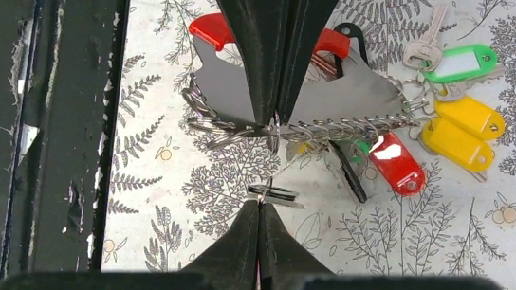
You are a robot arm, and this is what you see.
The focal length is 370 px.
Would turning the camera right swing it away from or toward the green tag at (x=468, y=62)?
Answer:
toward
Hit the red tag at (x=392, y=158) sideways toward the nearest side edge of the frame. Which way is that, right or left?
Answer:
right
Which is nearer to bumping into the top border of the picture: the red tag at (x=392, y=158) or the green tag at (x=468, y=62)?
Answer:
the green tag
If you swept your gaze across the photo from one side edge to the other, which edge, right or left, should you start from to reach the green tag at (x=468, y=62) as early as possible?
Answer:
right
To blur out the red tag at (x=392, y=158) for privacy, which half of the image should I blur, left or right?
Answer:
right
